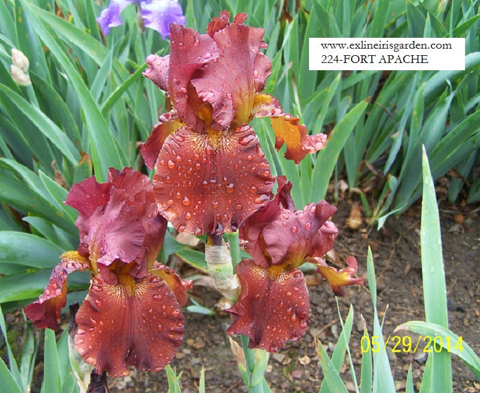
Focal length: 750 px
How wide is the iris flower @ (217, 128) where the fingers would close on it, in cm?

11.2 cm

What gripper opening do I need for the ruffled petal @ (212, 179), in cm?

7.5 cm

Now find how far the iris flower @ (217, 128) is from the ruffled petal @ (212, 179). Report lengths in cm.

3.6 cm

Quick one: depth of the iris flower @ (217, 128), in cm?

49.5 cm

